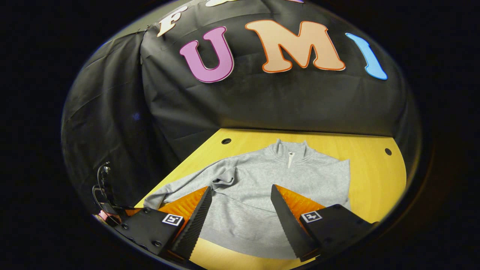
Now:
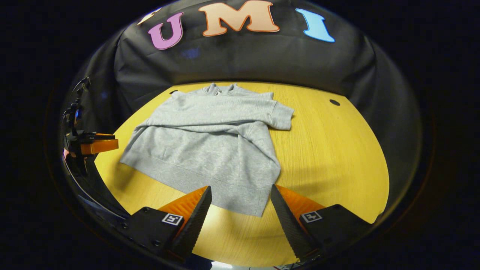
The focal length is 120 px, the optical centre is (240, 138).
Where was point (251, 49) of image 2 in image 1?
[318, 95]
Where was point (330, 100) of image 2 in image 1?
[385, 150]
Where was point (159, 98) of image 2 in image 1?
[210, 147]
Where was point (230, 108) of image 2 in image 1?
[318, 186]
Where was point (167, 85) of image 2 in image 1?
[215, 127]
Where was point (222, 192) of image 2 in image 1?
hidden
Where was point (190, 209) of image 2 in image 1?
on the gripper
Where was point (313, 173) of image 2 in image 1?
out of view
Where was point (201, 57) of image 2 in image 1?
[259, 99]
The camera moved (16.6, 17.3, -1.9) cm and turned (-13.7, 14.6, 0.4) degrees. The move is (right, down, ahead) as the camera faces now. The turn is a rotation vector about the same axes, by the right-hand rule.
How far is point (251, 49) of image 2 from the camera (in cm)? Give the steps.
Match in image 1: (318, 95)
Lens distortion: too large to triangulate
Estimated depth ≈ 41.6 cm
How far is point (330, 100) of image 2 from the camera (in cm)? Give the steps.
Match in image 1: (385, 150)
Lens distortion: too large to triangulate
Estimated depth ≈ 41.3 cm
